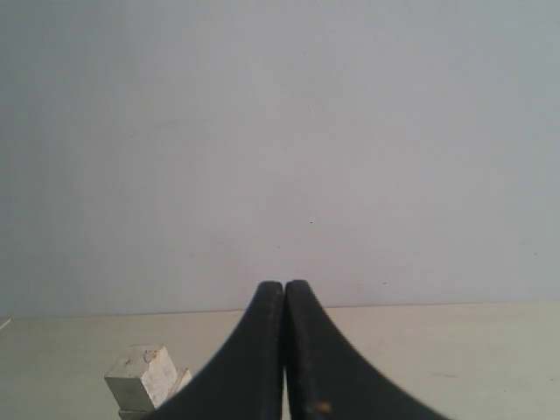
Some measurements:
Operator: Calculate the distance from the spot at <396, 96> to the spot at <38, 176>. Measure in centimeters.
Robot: 60.2 centimeters
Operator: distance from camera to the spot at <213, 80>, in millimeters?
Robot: 594 millimeters
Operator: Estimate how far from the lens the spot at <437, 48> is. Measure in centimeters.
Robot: 51.3 centimeters
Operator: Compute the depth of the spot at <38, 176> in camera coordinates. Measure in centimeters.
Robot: 74.5 centimeters
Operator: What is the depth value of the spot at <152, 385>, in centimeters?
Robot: 37.1 centimeters
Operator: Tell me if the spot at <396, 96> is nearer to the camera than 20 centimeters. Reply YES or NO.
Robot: NO
